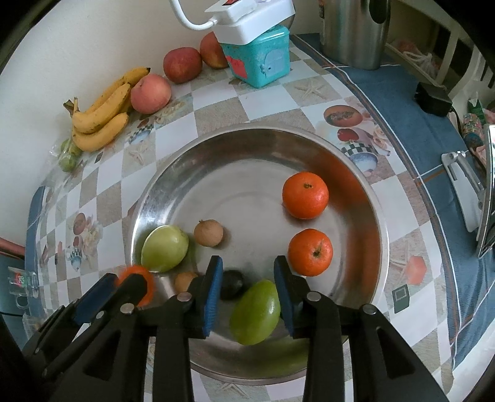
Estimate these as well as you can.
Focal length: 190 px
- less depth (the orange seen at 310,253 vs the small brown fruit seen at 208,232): orange
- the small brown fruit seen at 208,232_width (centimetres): 2.7
